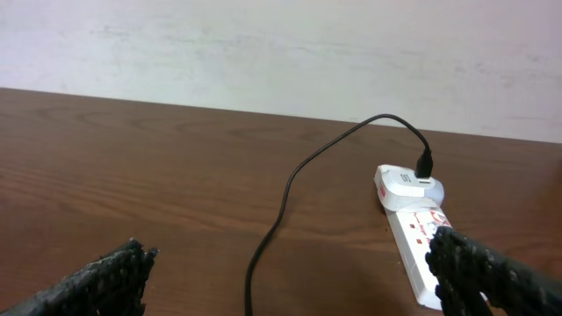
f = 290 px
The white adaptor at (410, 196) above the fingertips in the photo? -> yes
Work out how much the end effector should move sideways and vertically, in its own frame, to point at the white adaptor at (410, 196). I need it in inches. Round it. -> right 6 inches; down 4 inches
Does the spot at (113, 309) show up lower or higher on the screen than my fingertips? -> lower
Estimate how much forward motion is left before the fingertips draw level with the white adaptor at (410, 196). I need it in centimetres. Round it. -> 20 centimetres
